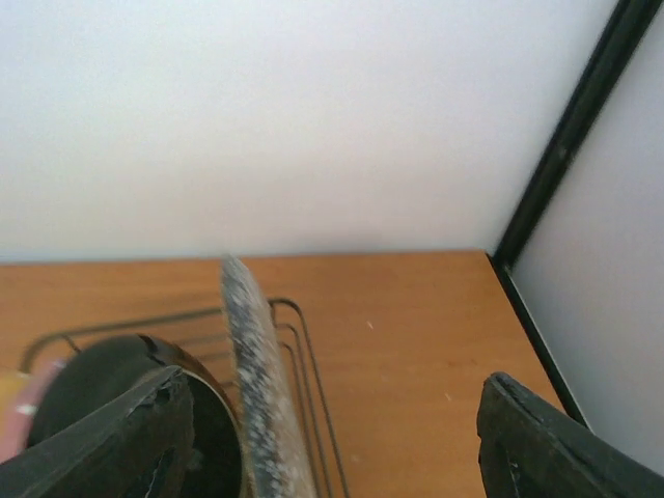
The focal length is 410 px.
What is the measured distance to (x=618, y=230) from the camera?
0.461 m

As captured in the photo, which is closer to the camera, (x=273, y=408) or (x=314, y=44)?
(x=273, y=408)

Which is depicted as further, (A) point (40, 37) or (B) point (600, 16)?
(B) point (600, 16)

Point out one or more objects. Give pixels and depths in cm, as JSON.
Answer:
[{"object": "grey plate", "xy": [260, 394], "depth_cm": 19.2}, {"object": "dark plate", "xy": [115, 375], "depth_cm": 30.6}]

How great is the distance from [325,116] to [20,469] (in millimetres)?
472

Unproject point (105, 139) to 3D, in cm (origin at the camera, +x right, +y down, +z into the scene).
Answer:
(-26.8, -12.7, 47.7)

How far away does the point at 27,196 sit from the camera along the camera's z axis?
519 millimetres

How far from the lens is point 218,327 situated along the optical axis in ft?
1.725

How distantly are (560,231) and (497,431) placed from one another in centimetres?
56.1

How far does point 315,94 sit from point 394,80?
92 millimetres

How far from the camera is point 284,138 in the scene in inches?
19.67

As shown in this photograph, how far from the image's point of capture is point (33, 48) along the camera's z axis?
1.322ft

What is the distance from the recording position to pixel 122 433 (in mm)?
64

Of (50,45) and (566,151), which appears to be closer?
(50,45)

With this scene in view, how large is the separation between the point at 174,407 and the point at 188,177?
48.4 cm

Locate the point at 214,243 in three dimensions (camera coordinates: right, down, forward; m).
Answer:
(-0.175, -0.006, 0.606)

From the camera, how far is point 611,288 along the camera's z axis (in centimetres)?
47.3

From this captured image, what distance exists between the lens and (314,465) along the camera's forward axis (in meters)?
0.414
